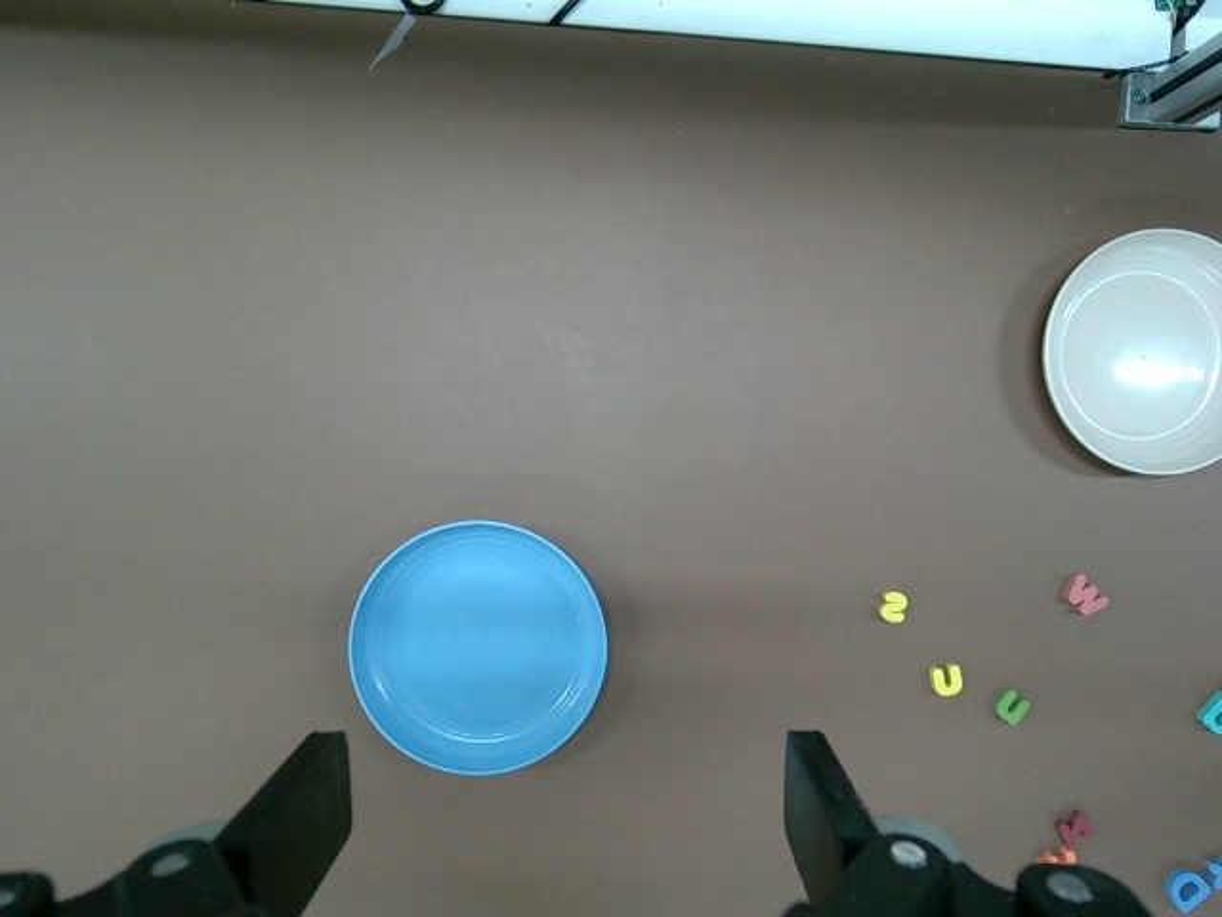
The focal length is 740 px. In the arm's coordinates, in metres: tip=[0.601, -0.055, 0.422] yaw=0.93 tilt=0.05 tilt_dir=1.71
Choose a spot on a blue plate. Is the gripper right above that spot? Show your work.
Blue plate: pixel (478, 640)
Going straight down, the gripper lands at: (585, 517)
Offset right in the picture ~ -0.087 m
Offset up in the picture ~ -0.096 m
Picture right, in the arm's axes = (cos(yaw), sin(yaw)) = (cos(0.93), sin(0.93)) = (0.598, 0.802)
Picture up, in the arm's axes = (-sin(yaw), cos(yaw)) = (-0.802, 0.598)
Move = offset right * picture right + offset up * picture up = -0.087 * (0.598, 0.802) + (-0.096) * (-0.802, 0.598) = (0.025, -0.127) m
Target = tip + move = (0.601, -0.055) + (0.025, -0.127) = (0.626, -0.182) m
Distance to move = sqrt(0.025**2 + (-0.127)**2) = 0.129 m
Lined up (within 0.02 m)? 0.129 >= 0.02, so no
